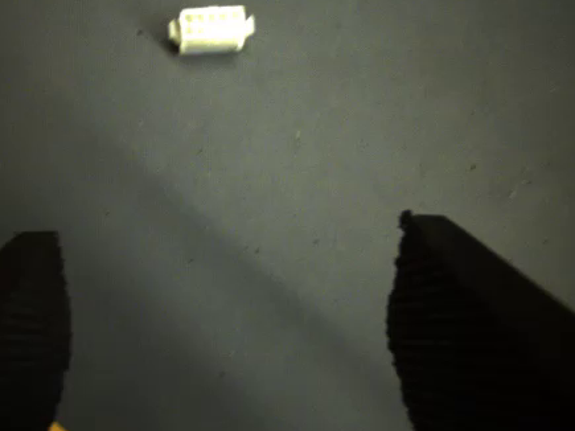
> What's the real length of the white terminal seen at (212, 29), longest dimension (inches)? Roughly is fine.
1 inch
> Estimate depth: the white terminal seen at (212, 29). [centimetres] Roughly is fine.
26 centimetres
